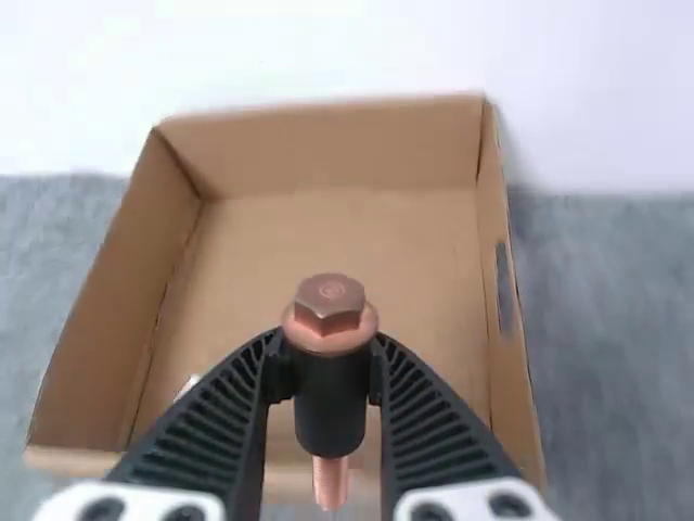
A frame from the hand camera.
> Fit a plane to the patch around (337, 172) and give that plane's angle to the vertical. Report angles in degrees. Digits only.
9
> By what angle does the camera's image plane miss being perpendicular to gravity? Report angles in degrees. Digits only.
36
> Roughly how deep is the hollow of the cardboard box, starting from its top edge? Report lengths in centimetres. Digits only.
6.2
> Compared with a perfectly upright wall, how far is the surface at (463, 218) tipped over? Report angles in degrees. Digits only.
84
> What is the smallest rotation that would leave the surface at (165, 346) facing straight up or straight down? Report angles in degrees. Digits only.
24
